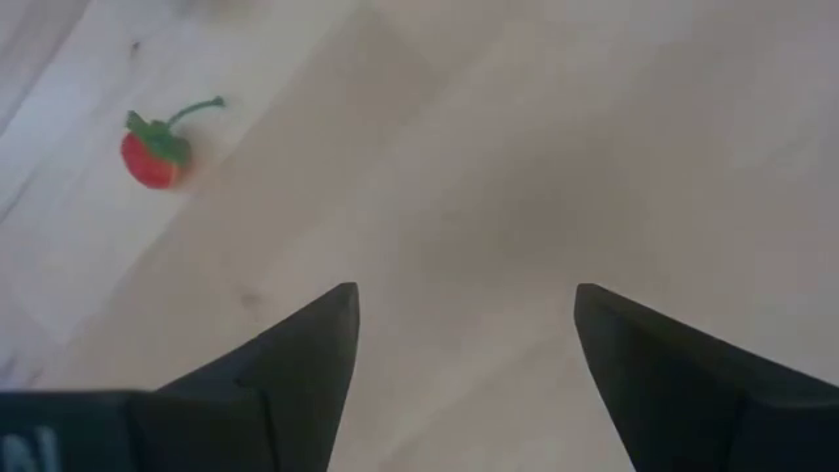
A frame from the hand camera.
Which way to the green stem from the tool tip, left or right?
left

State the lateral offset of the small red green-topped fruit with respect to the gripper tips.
0.118 meters to the left

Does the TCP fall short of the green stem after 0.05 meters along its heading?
yes

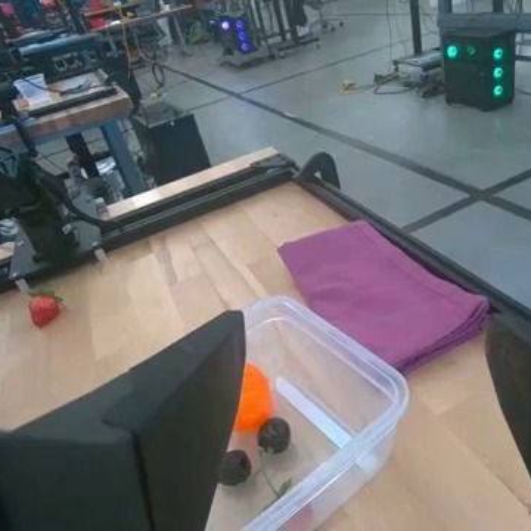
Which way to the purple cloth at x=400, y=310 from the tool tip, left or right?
right

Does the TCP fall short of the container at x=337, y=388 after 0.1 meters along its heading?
yes

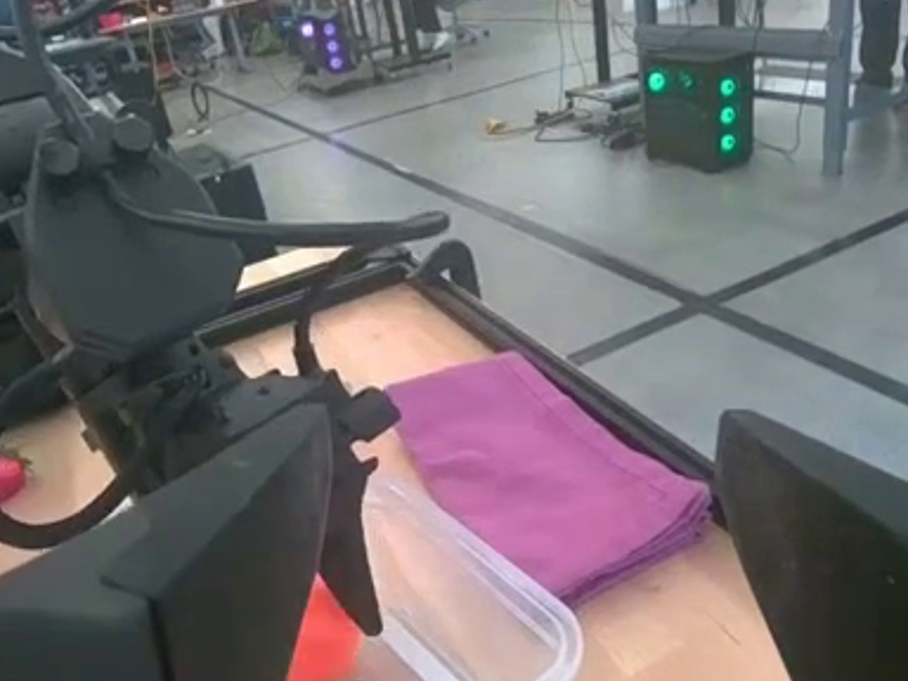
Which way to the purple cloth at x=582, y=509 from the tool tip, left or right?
right

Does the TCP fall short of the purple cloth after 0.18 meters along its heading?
yes

